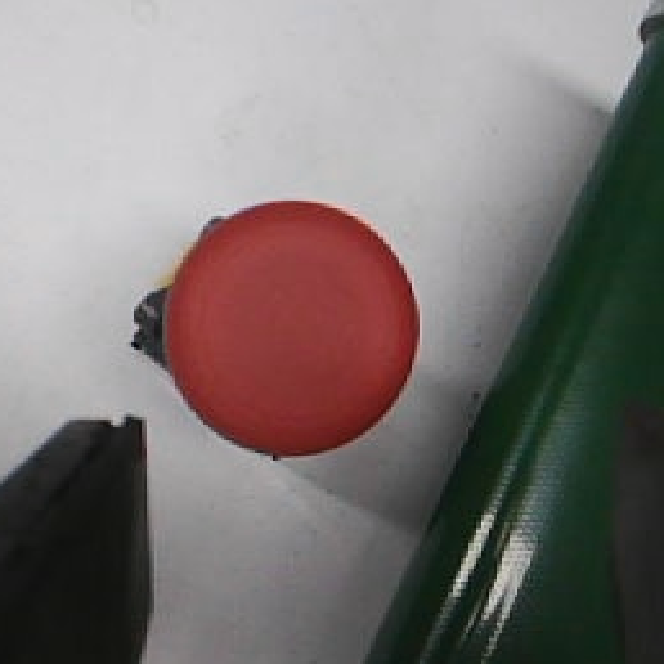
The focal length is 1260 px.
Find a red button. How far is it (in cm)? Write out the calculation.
Pixel: (289, 302)
Edge pixels: (202, 238), (380, 416)
Apparent span = sqrt((380 - 202)^2 + (416 - 238)^2) = 252 px
Actual span: about 3.8 cm
Depth = focal length * actual span / apparent span = 1260 * 3.8 / 252 = 19.0 cm
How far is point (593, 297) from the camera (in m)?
0.206
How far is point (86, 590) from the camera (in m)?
0.100
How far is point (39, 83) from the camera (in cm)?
26.0
